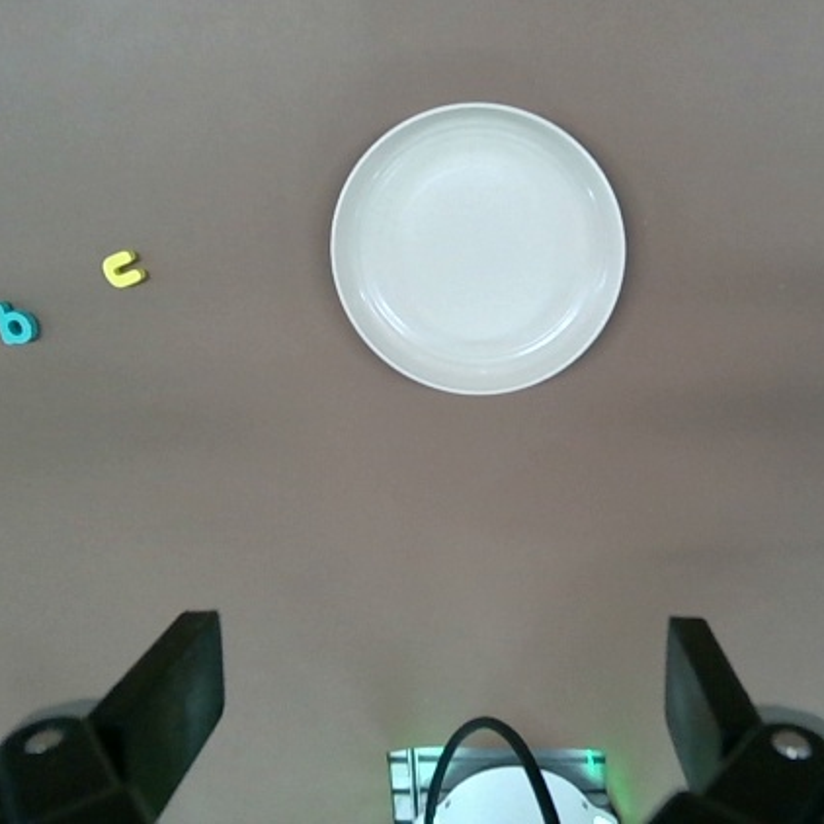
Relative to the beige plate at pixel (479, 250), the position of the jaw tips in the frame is lower.
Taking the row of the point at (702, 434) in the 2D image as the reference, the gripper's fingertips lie below it.
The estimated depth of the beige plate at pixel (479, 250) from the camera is 52.9 cm.
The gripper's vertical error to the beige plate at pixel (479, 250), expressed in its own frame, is 9.2 cm up.
